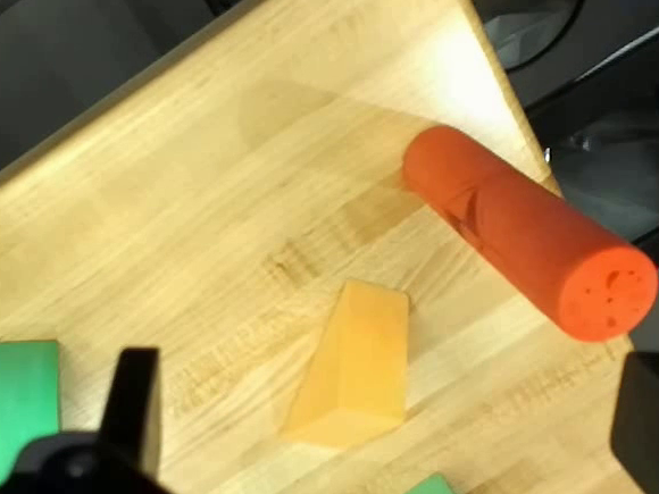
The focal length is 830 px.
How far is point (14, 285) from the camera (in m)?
0.409
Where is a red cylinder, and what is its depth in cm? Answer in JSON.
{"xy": [587, 278], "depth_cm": 28.1}
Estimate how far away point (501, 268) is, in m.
0.325
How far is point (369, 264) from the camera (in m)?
0.441
